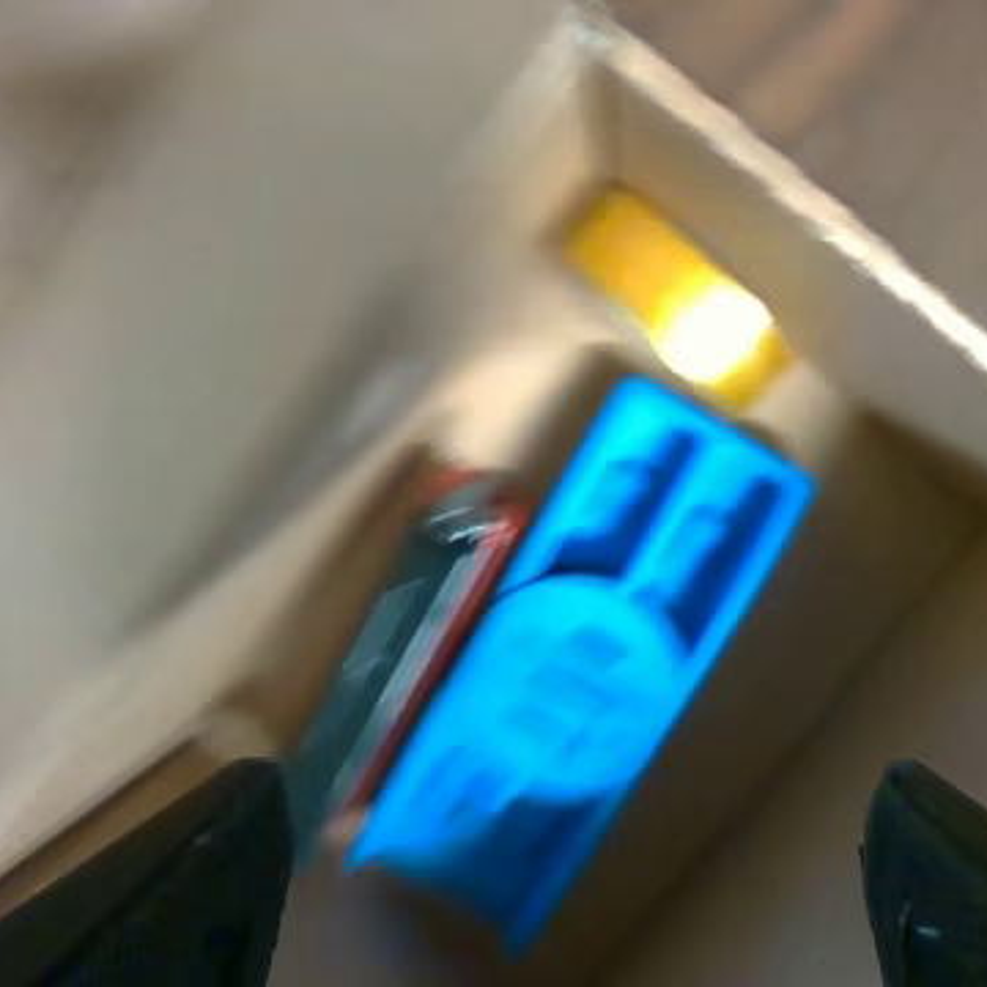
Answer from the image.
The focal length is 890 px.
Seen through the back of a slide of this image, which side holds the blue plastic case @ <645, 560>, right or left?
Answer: Left.
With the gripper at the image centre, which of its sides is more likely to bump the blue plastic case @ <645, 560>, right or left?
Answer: Right.
